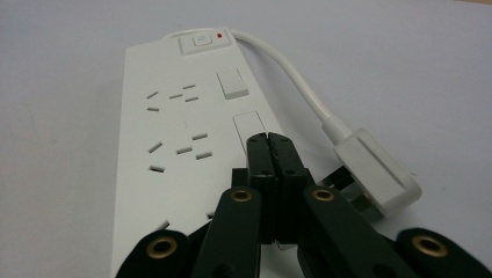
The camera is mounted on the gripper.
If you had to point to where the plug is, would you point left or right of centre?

Right.

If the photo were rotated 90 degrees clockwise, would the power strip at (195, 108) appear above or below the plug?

Above.

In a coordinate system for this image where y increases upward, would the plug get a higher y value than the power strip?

No.

